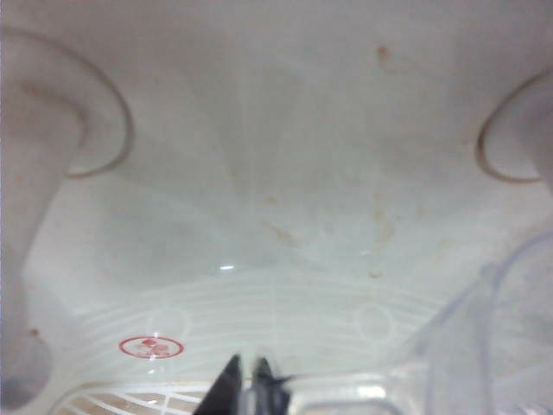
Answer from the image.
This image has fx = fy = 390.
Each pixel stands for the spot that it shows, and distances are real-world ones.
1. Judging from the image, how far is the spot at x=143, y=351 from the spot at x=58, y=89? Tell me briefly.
Straight line: 12.4 centimetres.
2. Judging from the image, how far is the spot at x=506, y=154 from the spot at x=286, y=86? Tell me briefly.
Straight line: 5.2 centimetres.
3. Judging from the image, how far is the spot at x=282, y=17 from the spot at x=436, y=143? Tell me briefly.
Straight line: 4.2 centimetres.
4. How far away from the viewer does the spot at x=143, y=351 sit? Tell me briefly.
I'd estimate 16.3 centimetres.
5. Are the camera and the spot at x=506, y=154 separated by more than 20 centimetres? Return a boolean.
false
